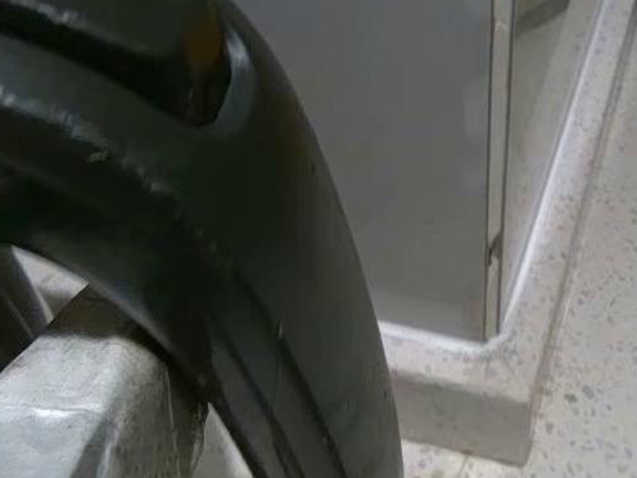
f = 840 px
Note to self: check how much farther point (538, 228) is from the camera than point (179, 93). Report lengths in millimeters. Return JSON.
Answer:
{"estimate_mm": 214}
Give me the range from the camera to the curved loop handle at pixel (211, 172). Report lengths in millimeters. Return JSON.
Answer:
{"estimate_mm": 78}
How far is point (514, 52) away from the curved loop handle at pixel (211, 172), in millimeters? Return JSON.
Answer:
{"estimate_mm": 126}
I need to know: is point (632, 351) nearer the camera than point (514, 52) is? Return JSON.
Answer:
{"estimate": false}
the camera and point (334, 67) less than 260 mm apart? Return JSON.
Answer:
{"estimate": true}
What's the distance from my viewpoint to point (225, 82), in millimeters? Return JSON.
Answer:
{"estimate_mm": 82}
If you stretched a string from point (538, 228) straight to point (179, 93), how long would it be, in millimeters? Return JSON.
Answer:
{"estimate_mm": 232}
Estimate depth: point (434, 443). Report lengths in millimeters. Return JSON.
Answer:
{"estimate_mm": 282}
